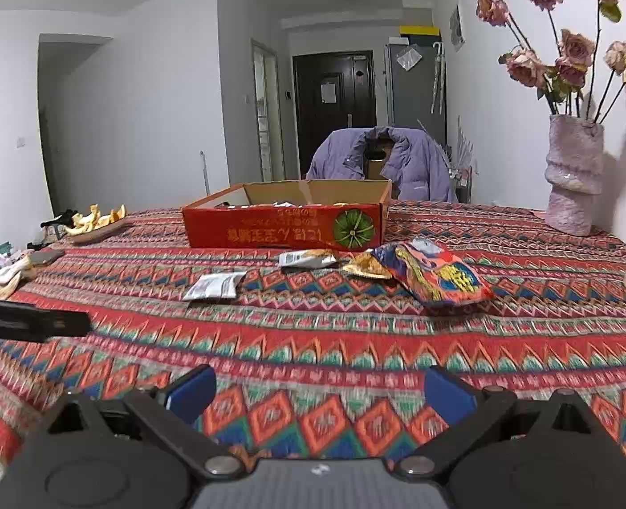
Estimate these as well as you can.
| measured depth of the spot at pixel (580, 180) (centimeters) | 46 |
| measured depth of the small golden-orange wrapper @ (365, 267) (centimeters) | 39 |
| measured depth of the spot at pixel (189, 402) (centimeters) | 10 |
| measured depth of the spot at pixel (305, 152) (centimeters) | 493 |
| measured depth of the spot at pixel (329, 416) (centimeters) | 20 |
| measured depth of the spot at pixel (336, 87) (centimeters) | 446 |
